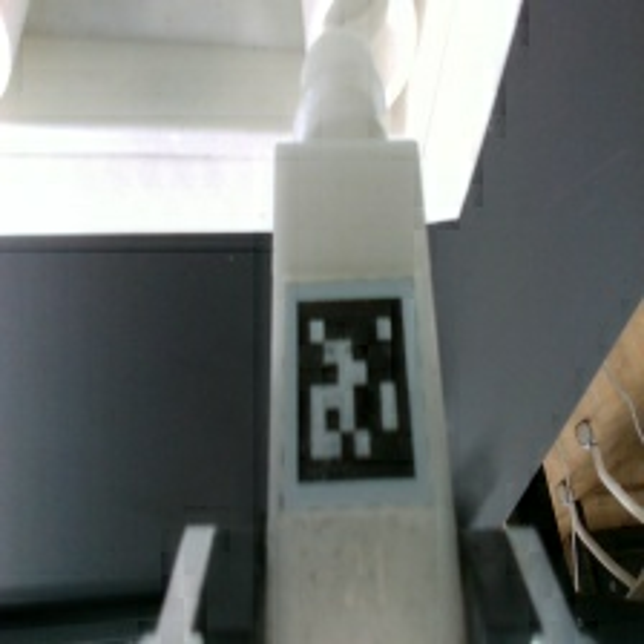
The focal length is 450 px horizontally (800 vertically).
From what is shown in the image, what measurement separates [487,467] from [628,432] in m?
2.24

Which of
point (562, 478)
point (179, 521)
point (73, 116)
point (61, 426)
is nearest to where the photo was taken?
point (73, 116)

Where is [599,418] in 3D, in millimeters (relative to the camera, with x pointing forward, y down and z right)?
(2065, 258, 1235)

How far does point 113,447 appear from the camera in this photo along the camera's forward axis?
282mm

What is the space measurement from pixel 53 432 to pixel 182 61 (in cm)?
18.1

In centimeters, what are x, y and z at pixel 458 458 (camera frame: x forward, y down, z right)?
(34.2, 6.0, 9.9)

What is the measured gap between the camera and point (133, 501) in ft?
1.05

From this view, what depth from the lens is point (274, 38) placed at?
0.534 ft

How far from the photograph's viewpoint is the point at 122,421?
0.27m

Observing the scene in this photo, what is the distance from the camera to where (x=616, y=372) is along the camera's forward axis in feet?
6.11

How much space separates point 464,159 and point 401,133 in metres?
0.03

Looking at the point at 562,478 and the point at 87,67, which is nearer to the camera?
the point at 87,67

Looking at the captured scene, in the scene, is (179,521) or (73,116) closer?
(73,116)

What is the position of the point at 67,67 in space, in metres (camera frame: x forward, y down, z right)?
(0.147, -0.045, -0.083)

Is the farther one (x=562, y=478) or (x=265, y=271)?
(x=562, y=478)

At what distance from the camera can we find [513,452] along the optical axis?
0.35 m

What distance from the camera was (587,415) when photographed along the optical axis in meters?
2.04

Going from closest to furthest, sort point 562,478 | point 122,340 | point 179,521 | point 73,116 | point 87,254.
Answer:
point 73,116
point 87,254
point 122,340
point 179,521
point 562,478

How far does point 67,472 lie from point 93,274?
120 millimetres

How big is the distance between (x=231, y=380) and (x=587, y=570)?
8.945 feet

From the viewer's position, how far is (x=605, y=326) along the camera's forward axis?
0.28m

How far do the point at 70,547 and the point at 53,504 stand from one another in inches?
1.74

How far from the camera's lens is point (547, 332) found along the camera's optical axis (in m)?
0.27
